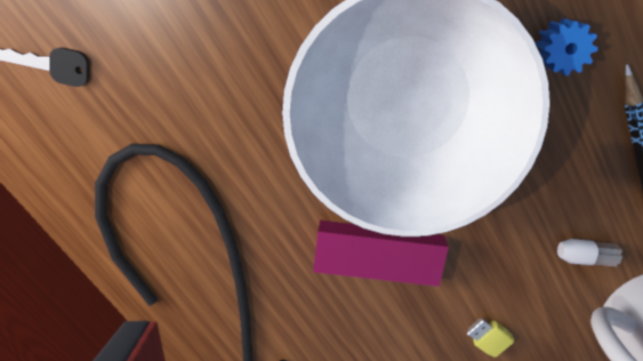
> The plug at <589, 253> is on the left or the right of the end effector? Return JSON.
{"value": "right"}
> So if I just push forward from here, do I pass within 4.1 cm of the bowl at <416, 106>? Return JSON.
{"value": true}
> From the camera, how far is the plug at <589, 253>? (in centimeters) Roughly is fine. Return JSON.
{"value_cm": 29}
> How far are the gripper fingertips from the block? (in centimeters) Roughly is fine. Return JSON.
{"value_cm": 20}
